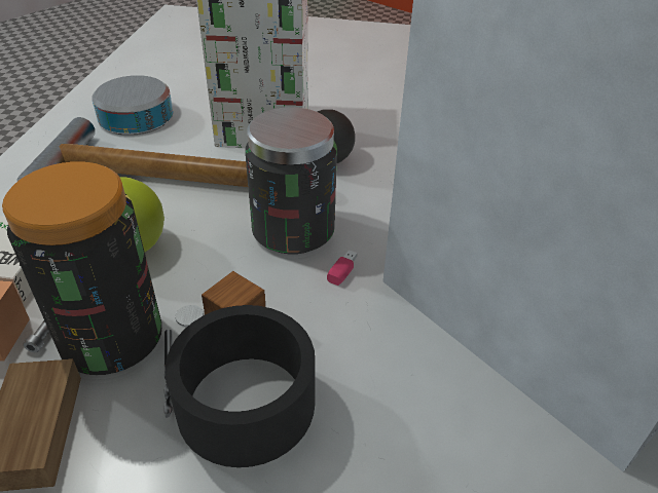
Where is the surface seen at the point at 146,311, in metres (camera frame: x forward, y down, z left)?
(0.413, 0.045, 0.126)

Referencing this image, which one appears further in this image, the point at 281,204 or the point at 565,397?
the point at 281,204

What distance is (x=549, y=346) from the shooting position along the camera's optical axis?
0.380 m

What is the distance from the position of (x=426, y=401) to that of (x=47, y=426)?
244 mm

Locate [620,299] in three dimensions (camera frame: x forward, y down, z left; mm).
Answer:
(324, 29, -157)

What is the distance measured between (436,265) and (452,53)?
0.155 metres

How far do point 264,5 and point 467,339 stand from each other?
0.349m

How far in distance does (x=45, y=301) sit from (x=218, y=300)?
4.51 inches

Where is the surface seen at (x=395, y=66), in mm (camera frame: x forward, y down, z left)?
(817, -246, -90)

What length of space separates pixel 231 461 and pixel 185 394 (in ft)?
0.173

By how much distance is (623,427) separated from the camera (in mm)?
360

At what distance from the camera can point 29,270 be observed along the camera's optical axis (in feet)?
1.175

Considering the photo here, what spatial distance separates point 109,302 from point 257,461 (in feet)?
0.447

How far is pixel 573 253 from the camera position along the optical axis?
1.101 ft

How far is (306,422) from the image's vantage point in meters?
0.387

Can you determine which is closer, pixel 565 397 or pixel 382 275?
pixel 565 397

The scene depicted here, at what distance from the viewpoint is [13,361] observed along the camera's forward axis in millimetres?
432

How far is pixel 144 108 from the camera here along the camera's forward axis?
651 millimetres

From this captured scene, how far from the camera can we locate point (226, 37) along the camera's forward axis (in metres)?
0.572

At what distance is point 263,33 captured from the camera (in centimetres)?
56.7
